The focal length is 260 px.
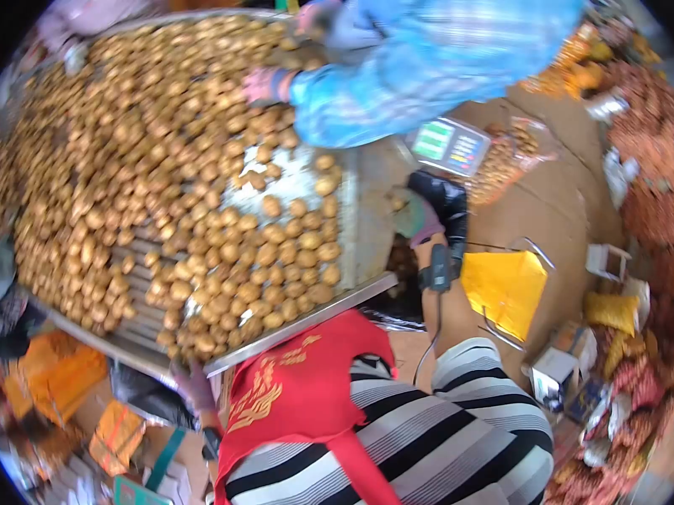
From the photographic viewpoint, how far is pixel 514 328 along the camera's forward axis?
76.3cm

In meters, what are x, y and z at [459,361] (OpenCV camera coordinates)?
(0.148, 0.131, 0.270)

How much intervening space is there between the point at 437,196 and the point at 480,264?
1.396ft

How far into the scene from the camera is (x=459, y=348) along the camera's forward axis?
28.4cm

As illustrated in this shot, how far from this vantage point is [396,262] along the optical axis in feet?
2.942

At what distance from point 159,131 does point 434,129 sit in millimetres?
665

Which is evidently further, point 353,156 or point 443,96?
point 353,156

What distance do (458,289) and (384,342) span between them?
0.187 metres

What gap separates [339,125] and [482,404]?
0.413m

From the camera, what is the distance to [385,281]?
0.541 m

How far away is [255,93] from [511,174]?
100.4cm

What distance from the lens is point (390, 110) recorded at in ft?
0.979

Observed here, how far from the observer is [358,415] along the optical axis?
0.189 metres

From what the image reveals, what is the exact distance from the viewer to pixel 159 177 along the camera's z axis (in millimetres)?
458

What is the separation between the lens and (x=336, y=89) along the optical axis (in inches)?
12.64

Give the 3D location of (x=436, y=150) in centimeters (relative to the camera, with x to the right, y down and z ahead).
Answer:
(26.6, -28.1, 63.0)

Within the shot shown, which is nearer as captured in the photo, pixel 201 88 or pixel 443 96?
pixel 443 96

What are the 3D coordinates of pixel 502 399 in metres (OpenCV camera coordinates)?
(0.151, 0.132, 0.172)

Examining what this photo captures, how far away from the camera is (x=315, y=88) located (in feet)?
1.127

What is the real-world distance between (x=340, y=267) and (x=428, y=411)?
15.24 inches
